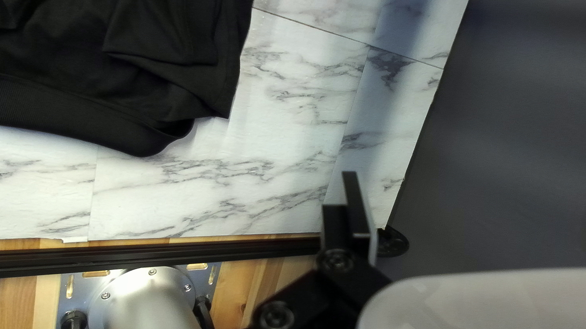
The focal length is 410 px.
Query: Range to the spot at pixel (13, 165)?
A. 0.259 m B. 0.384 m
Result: B. 0.384 m
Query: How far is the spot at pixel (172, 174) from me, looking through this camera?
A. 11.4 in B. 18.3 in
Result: B. 18.3 in
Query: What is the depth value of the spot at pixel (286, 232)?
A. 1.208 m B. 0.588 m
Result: B. 0.588 m
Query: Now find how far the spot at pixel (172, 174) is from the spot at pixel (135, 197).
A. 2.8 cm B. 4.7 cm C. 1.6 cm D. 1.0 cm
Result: B. 4.7 cm
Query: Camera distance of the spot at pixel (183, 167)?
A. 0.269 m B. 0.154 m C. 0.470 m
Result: C. 0.470 m
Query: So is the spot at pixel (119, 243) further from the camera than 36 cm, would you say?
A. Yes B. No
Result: A. Yes
